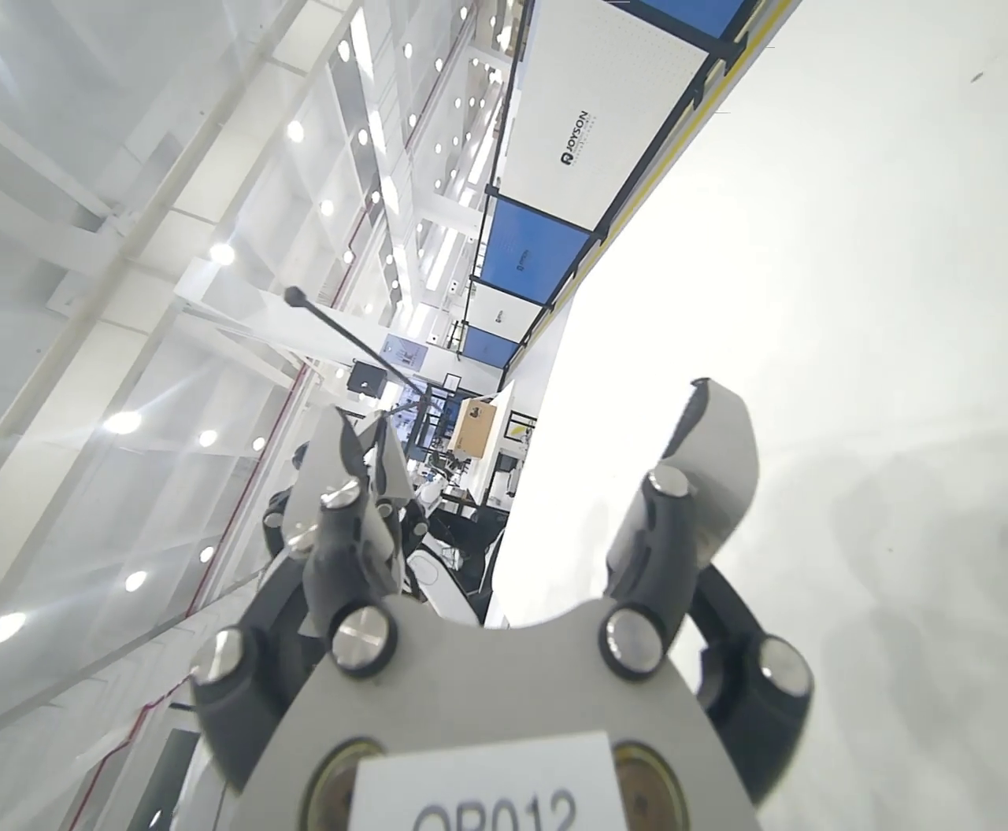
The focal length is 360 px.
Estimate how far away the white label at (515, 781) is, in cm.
4.3
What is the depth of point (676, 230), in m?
0.36
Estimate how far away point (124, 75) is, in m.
2.51
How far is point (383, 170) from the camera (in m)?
5.06
